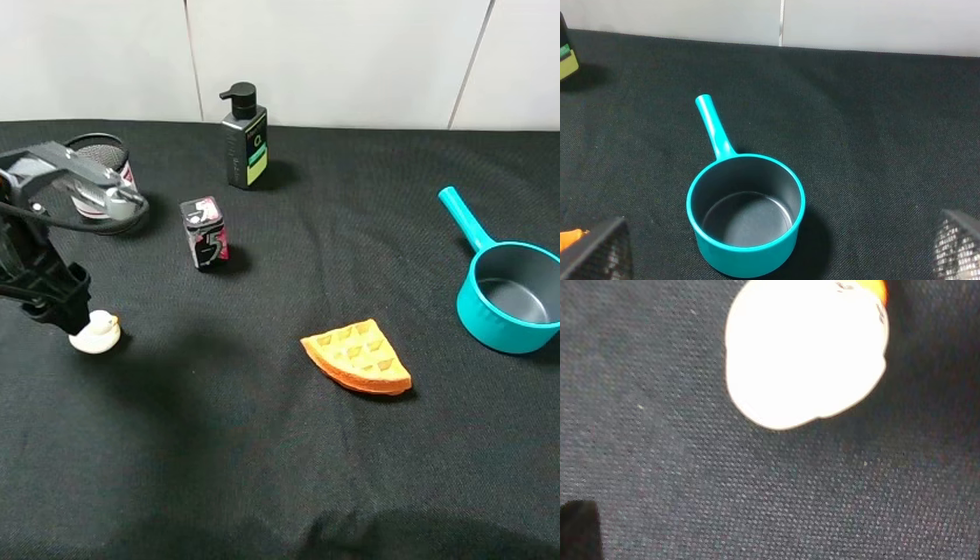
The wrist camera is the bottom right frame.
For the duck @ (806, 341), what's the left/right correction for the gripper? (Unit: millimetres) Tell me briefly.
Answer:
It's 6 millimeters right.
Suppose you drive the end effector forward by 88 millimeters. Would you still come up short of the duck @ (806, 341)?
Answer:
No
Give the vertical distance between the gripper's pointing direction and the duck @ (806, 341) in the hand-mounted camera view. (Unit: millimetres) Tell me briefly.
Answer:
Roughly 24 millimeters up.
